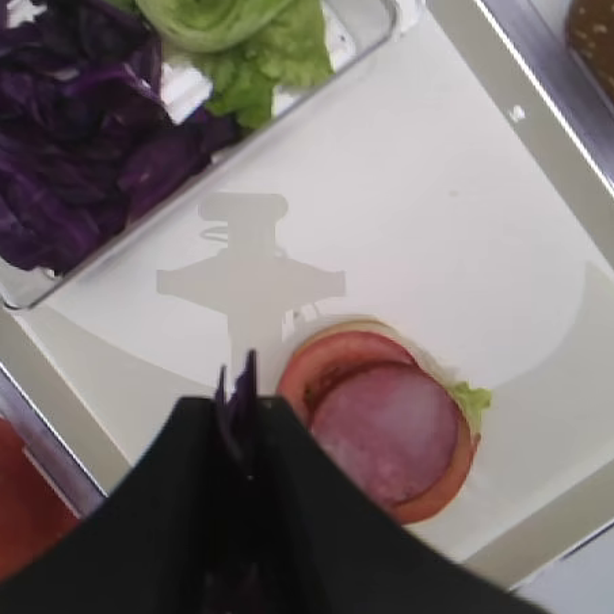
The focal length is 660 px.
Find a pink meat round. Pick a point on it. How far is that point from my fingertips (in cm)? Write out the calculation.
Where the fingertips would meet: pixel (234, 446), depth ≈ 12.1 cm
Pink meat round: pixel (385, 424), depth ≈ 27.3 cm
Ahead = object depth - fingertip depth = 27.3 - 12.1 = 15.2 cm
Right of the fingertips ≈ 6.3 cm
Down from the fingertips ≈ 2.6 cm
Distance = √(ahead² + right² + down²) = √(15.2² + 6.3² + 2.6²) = 16.7 cm
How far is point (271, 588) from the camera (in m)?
0.094
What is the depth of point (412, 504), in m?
0.285
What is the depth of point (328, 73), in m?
0.283
